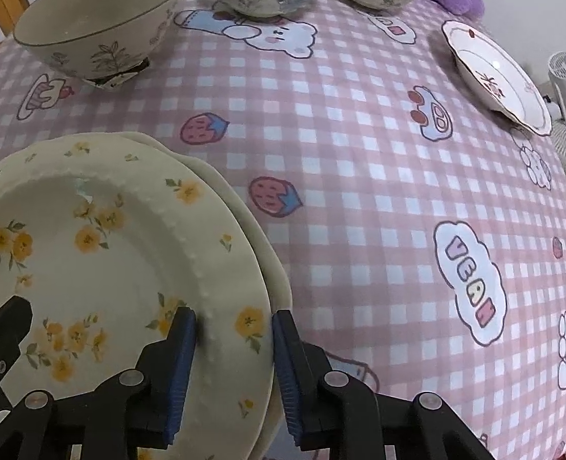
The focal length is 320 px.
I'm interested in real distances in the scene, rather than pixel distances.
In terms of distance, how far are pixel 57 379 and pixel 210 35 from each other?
0.280m

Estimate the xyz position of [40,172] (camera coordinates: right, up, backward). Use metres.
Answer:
(-0.116, 0.029, -0.119)

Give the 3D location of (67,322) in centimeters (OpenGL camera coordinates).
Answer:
(-10.0, -4.4, -11.8)

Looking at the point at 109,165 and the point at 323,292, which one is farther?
the point at 323,292

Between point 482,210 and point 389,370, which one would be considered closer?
point 389,370

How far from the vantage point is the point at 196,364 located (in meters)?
0.106

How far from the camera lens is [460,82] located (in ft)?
0.934

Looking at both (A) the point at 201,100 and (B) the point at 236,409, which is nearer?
(B) the point at 236,409

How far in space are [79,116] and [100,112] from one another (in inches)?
0.69

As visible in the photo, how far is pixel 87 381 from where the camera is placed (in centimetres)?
11.2

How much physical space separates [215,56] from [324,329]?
21.8cm

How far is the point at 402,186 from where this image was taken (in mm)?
211

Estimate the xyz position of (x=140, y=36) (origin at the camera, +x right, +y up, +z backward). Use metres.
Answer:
(-0.082, 0.121, -0.154)

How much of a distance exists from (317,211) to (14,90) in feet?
0.916

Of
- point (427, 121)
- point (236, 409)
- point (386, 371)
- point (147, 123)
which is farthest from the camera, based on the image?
point (427, 121)

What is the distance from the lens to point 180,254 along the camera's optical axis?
0.117 meters

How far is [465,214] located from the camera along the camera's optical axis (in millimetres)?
215

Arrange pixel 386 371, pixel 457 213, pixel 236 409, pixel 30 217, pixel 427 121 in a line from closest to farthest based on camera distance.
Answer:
pixel 236 409
pixel 30 217
pixel 386 371
pixel 457 213
pixel 427 121

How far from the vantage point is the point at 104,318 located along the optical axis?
0.122 m

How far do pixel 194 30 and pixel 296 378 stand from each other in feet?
0.925

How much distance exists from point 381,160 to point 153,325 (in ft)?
0.593

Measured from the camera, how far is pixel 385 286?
0.182m

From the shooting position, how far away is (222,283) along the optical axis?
0.113 m
